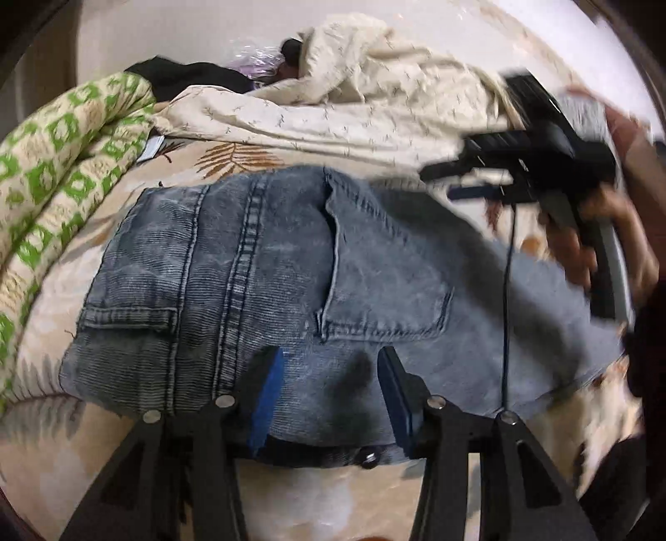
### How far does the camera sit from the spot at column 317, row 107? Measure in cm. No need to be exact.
38 centimeters.

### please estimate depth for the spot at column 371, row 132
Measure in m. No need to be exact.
Maybe 0.38 meters.

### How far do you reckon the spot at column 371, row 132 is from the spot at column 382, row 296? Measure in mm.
~360 millimeters

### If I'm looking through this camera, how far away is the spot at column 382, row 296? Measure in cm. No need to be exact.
Around 15 centimeters.

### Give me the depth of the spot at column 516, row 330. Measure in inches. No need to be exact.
7 inches from the camera.

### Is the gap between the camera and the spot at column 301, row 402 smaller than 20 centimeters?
Yes

